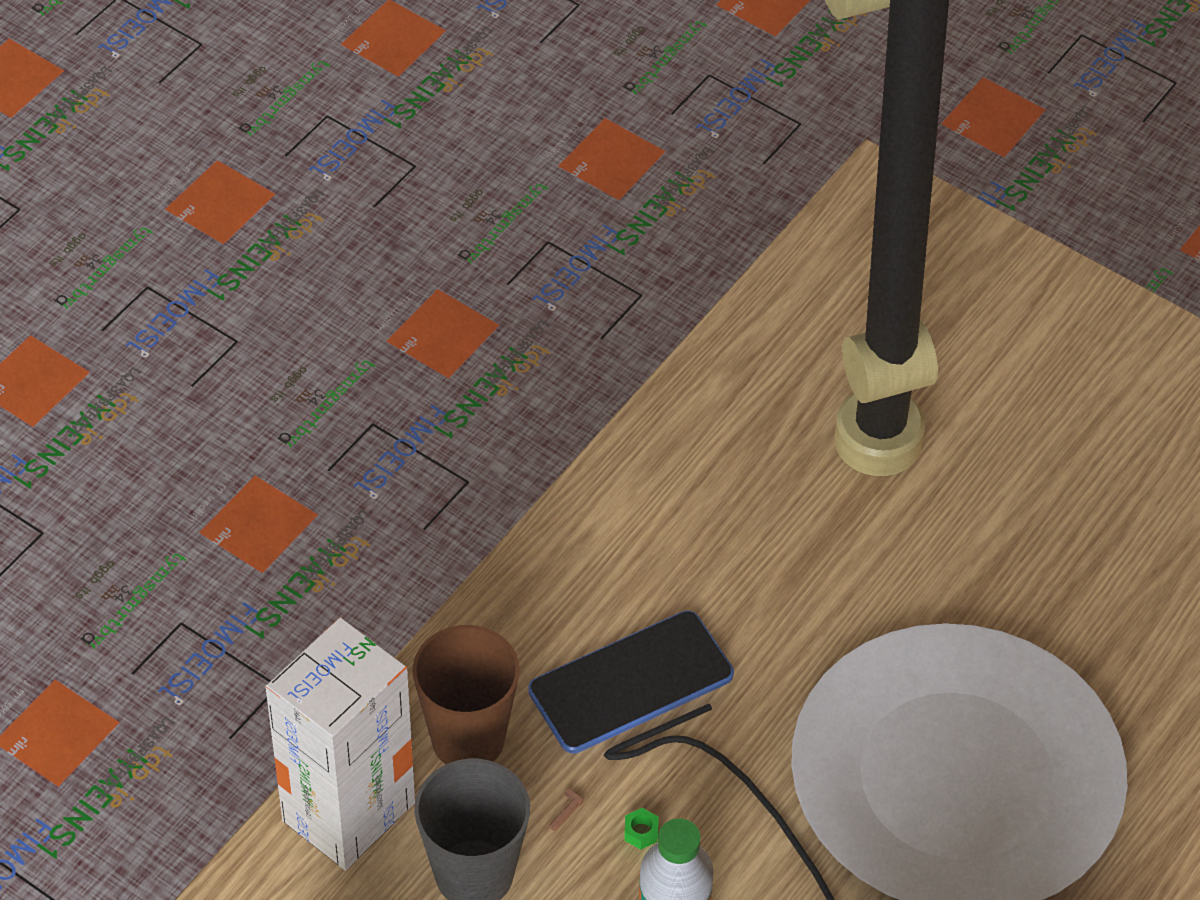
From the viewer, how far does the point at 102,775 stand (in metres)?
3.308

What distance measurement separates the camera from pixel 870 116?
3864 mm

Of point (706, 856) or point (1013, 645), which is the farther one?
point (1013, 645)

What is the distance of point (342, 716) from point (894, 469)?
1.946 feet

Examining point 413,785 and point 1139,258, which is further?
point 1139,258

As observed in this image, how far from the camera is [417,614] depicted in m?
3.431

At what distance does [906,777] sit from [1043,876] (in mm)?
135

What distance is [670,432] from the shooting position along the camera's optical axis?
106.85 inches

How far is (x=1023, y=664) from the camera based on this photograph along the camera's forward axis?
8.415ft

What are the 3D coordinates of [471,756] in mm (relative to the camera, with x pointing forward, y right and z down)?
(2493, -99, 237)

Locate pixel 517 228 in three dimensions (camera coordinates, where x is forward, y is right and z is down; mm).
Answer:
(3751, -96, -258)

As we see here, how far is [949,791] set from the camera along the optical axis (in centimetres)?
250.8

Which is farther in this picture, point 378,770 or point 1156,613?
point 1156,613

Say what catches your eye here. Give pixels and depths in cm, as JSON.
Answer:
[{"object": "cup", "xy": [466, 691], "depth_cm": 252.8}]

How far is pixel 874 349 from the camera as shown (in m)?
2.587

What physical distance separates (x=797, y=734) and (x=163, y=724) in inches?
40.51

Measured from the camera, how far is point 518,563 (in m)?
2.632

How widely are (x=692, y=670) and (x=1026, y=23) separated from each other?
5.328 feet
